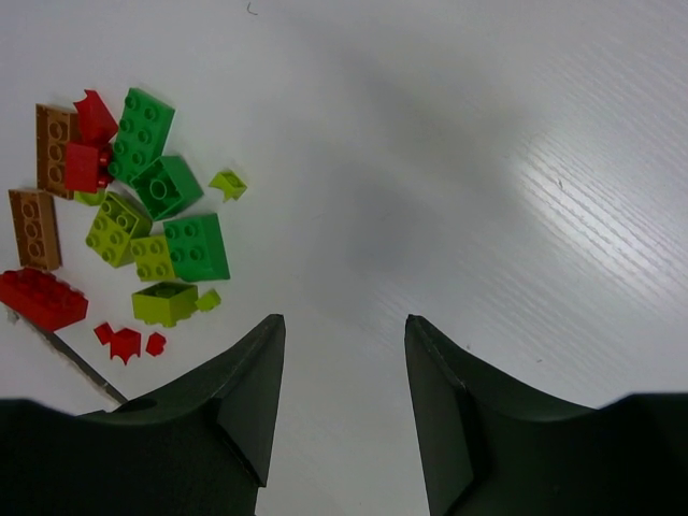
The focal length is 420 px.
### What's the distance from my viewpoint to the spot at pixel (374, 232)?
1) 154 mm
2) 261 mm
2)

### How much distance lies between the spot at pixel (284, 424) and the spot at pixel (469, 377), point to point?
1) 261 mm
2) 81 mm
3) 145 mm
1)

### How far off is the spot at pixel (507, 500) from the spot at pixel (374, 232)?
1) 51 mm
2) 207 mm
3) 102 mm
2)

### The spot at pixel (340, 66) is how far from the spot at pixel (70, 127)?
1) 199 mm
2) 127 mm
1)

